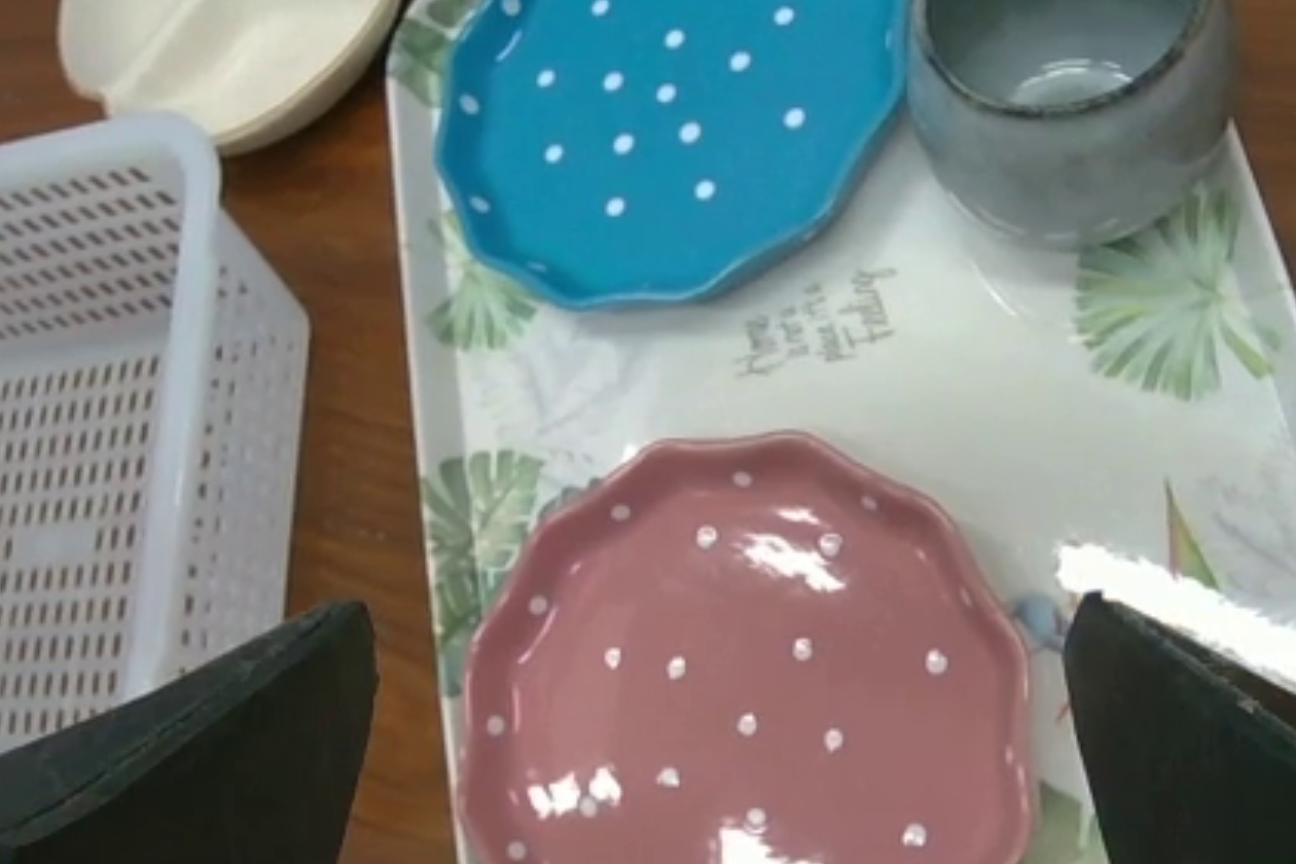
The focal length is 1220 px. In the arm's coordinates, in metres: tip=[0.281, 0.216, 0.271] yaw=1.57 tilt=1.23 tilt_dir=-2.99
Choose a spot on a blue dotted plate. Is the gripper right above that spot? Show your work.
Blue dotted plate: pixel (674, 91)
Going straight down, the gripper lands at: (1023, 774)
Gap right in the picture ≈ -0.112 m
Gap up in the picture ≈ 0.260 m
Picture right, in the arm's axes = (cos(yaw), sin(yaw)) = (cos(1.57), sin(1.57)) = (0.001, 1.000)
Picture up, in the arm's axes = (-sin(yaw), cos(yaw)) = (-1.000, 0.001)
Move = gap right × picture right + gap up × picture up = -0.112 × (0.001, 1.000) + 0.260 × (-1.000, 0.001) = (-0.260, -0.112) m
New position = tip + move = (0.281, 0.216) + (-0.260, -0.112) = (0.021, 0.104) m
Length of the move = √((-0.260)² + (-0.112)²) = 0.283 m
Lined up (within 0.02 m)? 0.283 ≥ 0.02, so no
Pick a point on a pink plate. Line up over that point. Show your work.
Pink plate: pixel (748, 803)
Going straight down, the gripper lands at: (1023, 774)
Gap right in the picture ≈ -0.090 m
Gap up in the picture ≈ -0.005 m
Picture right, in the arm's axes = (cos(yaw), sin(yaw)) = (cos(1.57), sin(1.57)) = (0.001, 1.000)
Picture up, in the arm's axes = (-sin(yaw), cos(yaw)) = (-1.000, 0.001)
Move = gap right × picture right + gap up × picture up = -0.090 × (0.001, 1.000) + (-0.005) × (-1.000, 0.001) = (0.005, -0.090) m
New position = tip + move = (0.281, 0.216) + (0.005, -0.090) = (0.286, 0.126) m
Length of the move = √(0.005² + (-0.090)²) = 0.090 m
Lined up already (within 0.02 m)? 0.090 ≥ 0.02, so no
